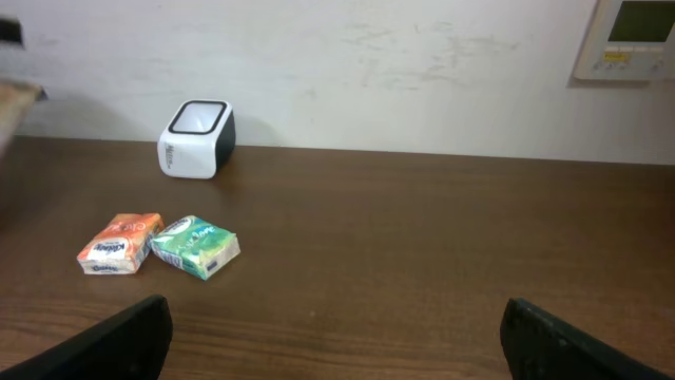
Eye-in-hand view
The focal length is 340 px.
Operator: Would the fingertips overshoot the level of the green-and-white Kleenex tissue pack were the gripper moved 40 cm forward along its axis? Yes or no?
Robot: yes
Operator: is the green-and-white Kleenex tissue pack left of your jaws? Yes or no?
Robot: yes
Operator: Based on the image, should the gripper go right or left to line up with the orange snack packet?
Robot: left
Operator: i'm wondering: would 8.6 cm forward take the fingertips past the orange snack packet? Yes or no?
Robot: no
